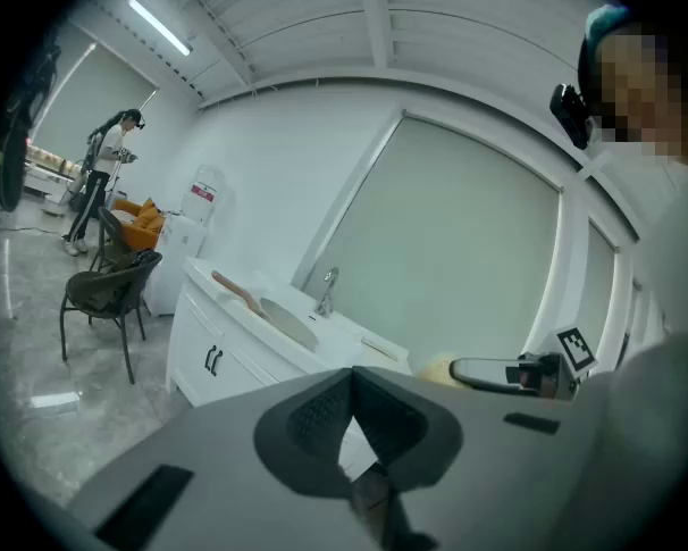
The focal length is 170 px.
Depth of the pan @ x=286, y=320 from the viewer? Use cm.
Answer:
81.4
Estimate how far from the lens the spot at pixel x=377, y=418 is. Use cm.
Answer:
7.2
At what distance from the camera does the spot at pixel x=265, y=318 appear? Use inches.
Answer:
21.1
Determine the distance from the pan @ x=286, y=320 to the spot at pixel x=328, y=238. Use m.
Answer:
0.624
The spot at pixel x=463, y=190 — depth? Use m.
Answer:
1.024
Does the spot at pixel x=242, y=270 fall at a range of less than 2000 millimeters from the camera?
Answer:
Yes.
